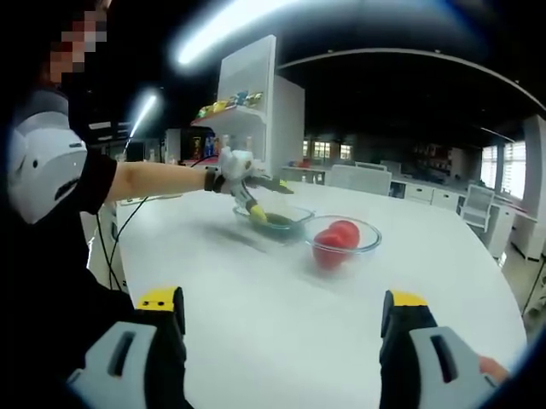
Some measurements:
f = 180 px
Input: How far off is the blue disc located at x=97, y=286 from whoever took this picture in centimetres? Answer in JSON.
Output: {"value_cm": null}
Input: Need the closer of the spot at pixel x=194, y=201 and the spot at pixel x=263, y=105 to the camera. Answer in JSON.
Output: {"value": "spot at pixel x=194, y=201"}
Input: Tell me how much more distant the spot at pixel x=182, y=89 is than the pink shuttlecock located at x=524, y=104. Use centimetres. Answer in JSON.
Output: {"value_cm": null}
